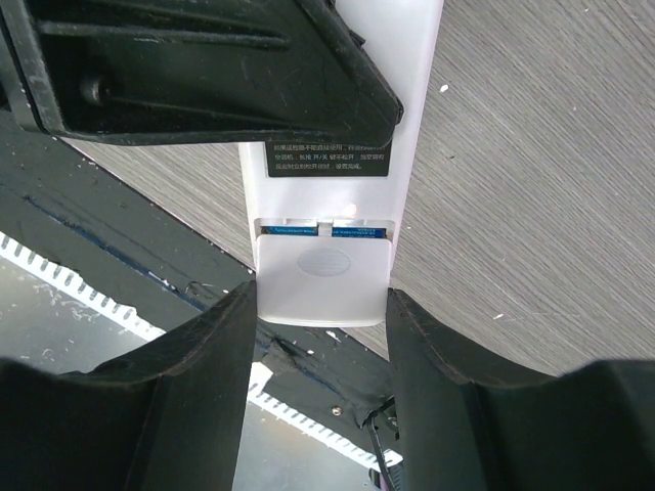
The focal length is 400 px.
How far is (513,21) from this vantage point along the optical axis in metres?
0.224

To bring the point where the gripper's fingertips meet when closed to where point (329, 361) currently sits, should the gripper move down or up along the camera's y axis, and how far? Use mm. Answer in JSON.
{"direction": "down", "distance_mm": 87}

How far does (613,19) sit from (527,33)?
0.045m

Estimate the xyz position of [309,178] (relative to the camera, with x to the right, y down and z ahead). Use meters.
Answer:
(-0.006, -0.020, 0.120)

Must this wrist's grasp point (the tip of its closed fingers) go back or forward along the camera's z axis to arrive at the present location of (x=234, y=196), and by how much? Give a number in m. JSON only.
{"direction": "forward", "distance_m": 0.141}

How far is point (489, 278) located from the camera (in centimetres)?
30.7

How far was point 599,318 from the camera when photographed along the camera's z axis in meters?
0.317

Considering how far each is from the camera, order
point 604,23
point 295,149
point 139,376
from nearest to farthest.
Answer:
point 139,376, point 295,149, point 604,23

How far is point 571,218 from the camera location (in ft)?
0.914

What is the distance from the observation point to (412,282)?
0.314m

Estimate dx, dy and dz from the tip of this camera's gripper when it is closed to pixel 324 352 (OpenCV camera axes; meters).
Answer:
(-0.001, 0.077, 0.206)

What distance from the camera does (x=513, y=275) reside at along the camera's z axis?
30.4cm

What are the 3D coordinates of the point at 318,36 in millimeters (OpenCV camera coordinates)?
(-2, -46, 87)

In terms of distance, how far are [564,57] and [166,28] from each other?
23.6cm

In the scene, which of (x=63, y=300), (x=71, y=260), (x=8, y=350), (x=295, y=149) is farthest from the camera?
(x=8, y=350)

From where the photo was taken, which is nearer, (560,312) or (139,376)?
(139,376)

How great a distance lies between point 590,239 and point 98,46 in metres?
0.313

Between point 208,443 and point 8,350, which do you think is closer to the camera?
point 208,443

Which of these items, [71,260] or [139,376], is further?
[71,260]

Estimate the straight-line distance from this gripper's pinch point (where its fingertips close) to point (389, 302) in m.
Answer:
0.028

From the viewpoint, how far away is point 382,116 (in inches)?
3.95

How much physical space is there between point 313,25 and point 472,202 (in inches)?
8.62

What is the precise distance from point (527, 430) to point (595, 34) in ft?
0.853

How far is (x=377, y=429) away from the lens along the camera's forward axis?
15.56 inches

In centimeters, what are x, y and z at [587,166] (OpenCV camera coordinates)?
(17.0, -5.2, 26.0)

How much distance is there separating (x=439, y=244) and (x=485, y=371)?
233 mm

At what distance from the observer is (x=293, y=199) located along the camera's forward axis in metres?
0.125
